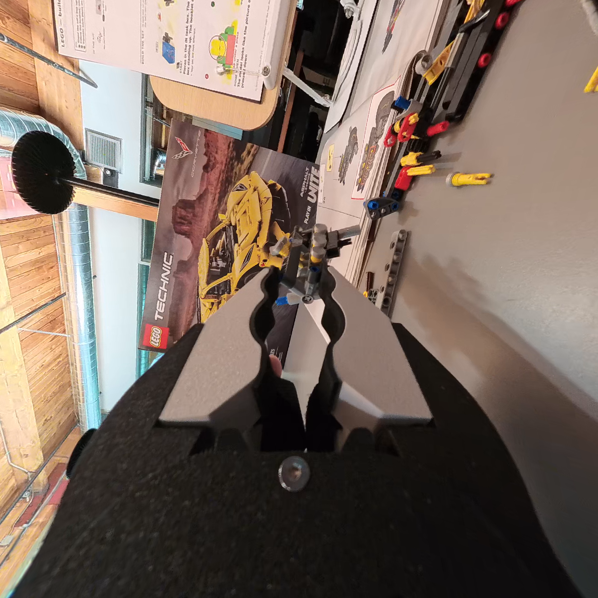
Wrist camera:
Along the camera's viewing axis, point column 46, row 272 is 137.5 in out.
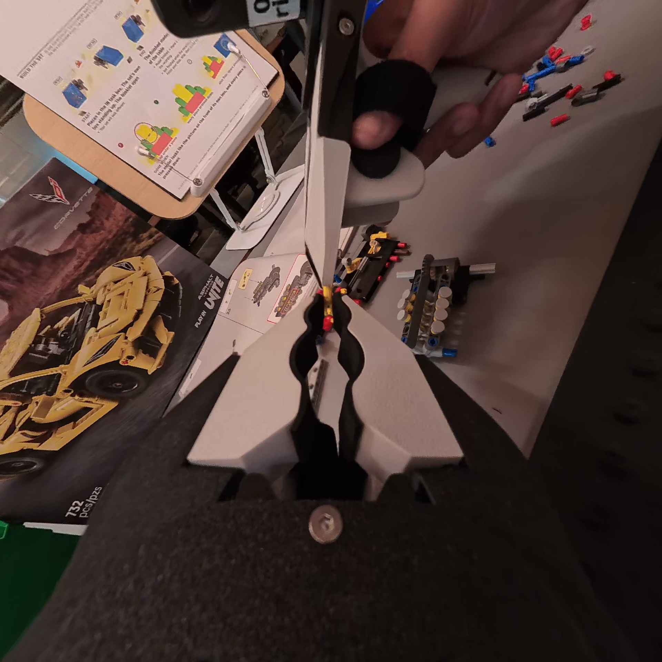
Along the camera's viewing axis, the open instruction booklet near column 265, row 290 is 15.0 in out.
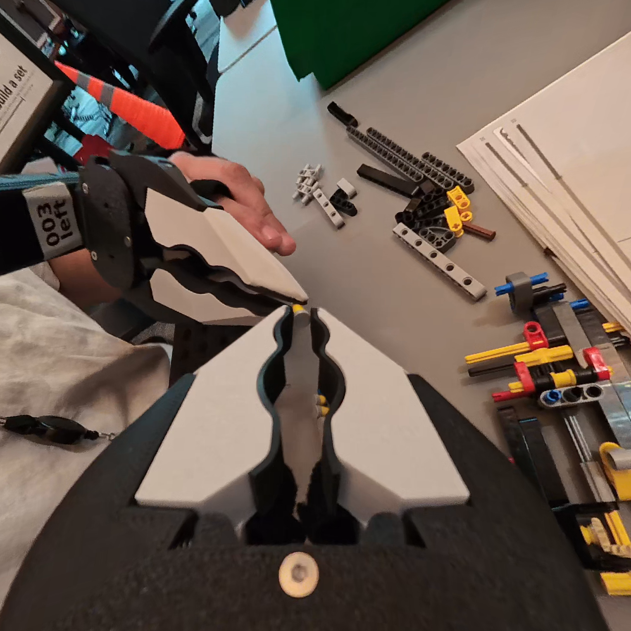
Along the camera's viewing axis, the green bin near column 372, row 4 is 13.5 in out.
